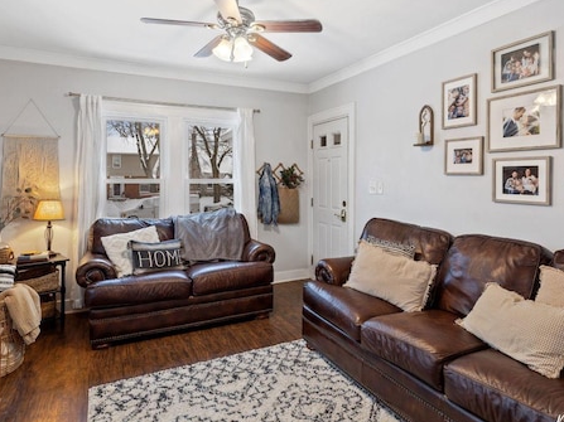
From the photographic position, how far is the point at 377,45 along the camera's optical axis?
3.62 meters

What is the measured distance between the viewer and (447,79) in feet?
10.4

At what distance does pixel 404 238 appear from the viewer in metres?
3.20

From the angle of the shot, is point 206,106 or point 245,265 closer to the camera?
point 245,265

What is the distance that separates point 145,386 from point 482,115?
3.08 meters

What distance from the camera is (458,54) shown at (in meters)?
3.06

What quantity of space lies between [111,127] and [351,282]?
308cm

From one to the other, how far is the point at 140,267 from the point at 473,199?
2.90 m

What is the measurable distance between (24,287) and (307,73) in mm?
3545

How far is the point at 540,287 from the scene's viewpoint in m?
2.11

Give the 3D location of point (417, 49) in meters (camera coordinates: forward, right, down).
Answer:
(3.43, 1.21, -1.45)

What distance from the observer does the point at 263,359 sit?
9.58ft

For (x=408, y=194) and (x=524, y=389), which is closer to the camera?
(x=524, y=389)

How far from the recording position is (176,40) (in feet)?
11.4

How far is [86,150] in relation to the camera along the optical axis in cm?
397

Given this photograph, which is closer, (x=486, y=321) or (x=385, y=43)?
(x=486, y=321)

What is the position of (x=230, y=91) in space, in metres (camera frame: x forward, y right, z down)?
(4.75, -0.63, -1.47)

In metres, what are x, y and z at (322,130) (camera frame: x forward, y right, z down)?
(4.92, 0.52, -1.03)

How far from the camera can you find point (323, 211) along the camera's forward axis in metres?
4.95

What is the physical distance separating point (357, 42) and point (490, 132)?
1464mm

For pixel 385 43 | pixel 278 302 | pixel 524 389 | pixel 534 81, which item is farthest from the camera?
pixel 278 302

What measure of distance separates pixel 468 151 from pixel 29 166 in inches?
158

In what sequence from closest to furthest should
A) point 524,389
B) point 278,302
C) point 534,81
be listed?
point 524,389 < point 534,81 < point 278,302
